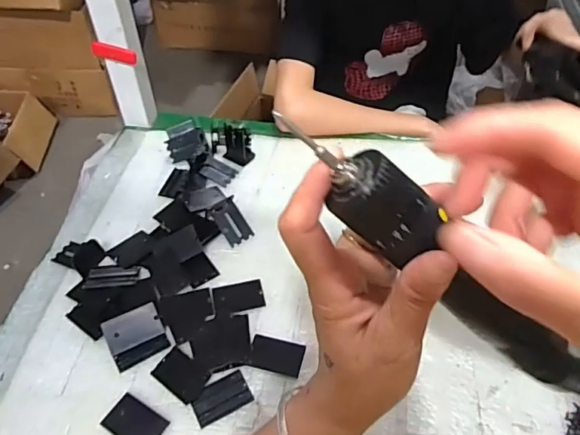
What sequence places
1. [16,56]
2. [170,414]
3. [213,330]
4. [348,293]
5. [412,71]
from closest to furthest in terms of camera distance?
[348,293] < [170,414] < [213,330] < [412,71] < [16,56]

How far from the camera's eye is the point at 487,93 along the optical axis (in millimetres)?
1818

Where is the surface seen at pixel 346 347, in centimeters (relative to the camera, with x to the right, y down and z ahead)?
(2.7, 6.1, 23.2)

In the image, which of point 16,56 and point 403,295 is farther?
point 16,56

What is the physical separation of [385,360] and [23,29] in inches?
76.33

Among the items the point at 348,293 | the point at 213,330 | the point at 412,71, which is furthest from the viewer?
the point at 412,71

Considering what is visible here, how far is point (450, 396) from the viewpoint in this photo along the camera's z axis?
48.3cm

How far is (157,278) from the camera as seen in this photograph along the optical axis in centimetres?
56.6

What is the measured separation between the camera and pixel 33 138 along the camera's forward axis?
6.147ft

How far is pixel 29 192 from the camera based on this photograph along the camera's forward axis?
1.784 m

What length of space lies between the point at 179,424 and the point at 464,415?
26.9 cm

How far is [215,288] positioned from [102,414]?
6.54 inches

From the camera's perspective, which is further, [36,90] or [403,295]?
[36,90]

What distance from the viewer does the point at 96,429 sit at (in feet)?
1.525

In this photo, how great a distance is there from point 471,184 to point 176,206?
0.506m

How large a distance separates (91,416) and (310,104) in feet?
1.721

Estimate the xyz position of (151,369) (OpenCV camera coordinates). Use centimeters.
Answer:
(-14.0, 15.4, 50.4)

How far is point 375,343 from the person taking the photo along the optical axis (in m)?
0.228

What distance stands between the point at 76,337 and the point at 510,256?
1.603 ft

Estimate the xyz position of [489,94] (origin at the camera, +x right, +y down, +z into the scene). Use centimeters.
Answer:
(74.8, -46.0, 181.9)

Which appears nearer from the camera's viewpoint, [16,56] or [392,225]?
[392,225]

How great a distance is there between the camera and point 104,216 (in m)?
0.637

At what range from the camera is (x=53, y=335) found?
531mm
